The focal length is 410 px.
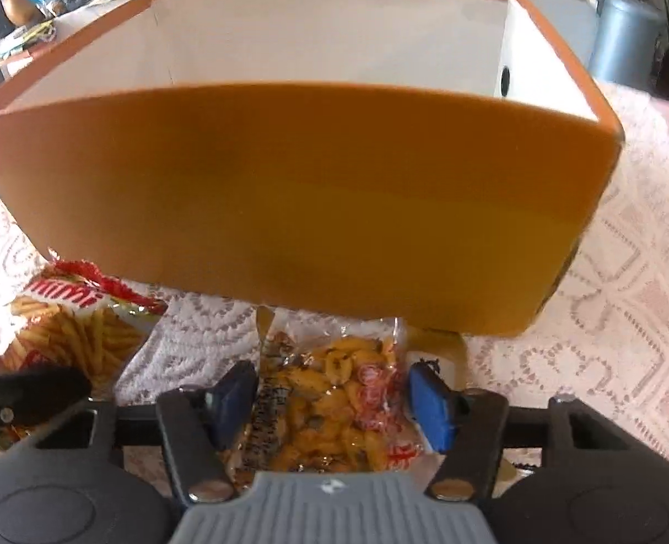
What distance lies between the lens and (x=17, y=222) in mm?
198

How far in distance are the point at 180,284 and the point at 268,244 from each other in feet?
0.236

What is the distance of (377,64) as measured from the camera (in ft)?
0.973

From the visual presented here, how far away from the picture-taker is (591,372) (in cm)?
17.1

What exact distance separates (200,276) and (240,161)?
8.2cm

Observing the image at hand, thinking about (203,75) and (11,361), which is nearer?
(11,361)

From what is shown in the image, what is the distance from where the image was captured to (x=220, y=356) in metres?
0.188

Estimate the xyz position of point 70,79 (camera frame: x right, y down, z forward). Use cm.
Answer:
(-17.8, -13.0, 21.3)

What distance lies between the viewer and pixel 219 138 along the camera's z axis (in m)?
0.126

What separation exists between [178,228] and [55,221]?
0.089m

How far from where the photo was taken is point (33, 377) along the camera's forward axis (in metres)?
0.101

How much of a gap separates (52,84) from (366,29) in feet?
0.748

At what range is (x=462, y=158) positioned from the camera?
115 millimetres

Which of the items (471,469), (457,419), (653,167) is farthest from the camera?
(653,167)

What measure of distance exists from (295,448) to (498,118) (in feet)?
0.387

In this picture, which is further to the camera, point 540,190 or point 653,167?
point 653,167

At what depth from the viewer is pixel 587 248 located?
0.220 meters

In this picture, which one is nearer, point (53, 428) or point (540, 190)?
point (53, 428)

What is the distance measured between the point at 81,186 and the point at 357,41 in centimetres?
23.0

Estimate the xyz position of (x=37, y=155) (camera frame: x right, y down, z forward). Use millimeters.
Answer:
(-137, -54, 149)

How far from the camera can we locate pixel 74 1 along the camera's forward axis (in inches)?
55.53

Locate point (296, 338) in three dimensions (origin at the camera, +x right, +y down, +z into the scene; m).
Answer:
(-0.014, 0.025, 0.156)

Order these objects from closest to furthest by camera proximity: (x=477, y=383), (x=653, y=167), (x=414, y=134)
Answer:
(x=414, y=134) → (x=477, y=383) → (x=653, y=167)
